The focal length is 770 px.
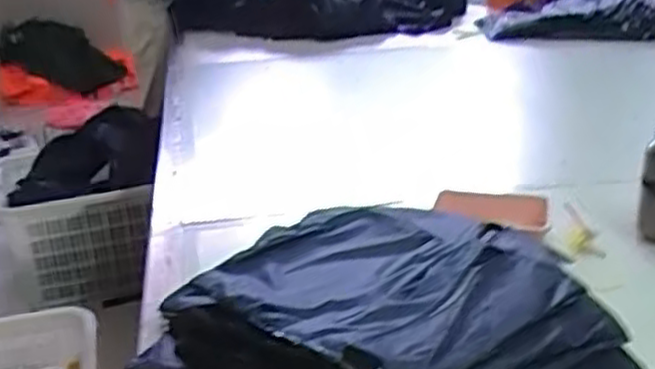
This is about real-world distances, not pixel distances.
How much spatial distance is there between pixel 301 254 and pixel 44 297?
5.994 ft

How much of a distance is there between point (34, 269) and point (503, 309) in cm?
198.7

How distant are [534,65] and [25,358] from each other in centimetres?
176.2

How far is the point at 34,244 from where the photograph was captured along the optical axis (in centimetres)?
234.1

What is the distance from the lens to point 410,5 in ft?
9.34

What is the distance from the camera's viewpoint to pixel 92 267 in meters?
2.39

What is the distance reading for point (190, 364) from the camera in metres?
0.82

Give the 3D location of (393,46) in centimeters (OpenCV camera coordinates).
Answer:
(22.6, -47.3, 262.9)

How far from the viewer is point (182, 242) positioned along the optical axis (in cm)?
110.3

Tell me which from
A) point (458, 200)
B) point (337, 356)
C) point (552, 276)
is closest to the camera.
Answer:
point (337, 356)

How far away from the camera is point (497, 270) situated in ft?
2.55

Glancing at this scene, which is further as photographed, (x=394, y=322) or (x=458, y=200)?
(x=458, y=200)

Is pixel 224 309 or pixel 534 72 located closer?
pixel 224 309

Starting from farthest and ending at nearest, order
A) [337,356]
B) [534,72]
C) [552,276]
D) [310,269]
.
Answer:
[534,72] > [310,269] > [552,276] > [337,356]

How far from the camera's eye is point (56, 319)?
172.0 cm

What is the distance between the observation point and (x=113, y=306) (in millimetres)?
2470

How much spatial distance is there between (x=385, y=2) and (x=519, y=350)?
89.20 inches

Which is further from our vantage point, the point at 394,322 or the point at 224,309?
the point at 224,309

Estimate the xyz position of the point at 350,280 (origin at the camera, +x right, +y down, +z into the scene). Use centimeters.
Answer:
(2.5, 10.4, 83.0)

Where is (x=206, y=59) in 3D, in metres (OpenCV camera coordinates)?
(-0.347, -0.359, 2.206)

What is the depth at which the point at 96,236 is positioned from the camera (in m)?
2.24

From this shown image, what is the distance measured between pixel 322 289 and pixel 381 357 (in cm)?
18.2

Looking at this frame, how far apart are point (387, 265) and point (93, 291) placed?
5.941ft
